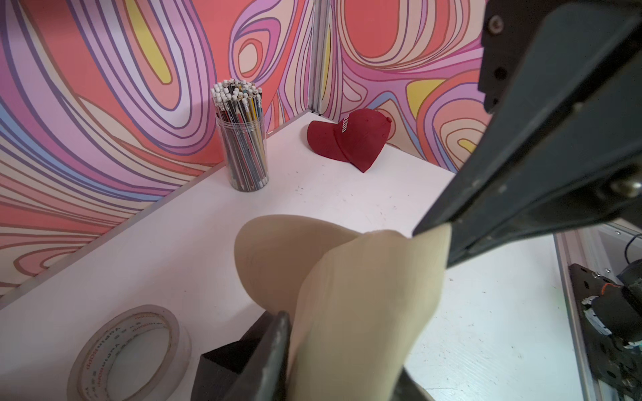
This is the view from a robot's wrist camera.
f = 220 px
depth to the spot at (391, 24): 56.8 centimetres.
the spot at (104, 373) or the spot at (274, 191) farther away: The spot at (274, 191).
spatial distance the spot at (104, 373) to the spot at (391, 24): 79.7 centimetres.
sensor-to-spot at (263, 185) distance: 49.6 centimetres.
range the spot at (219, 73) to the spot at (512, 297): 67.9 centimetres.
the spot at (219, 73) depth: 47.1 centimetres.
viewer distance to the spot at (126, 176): 40.1 centimetres.
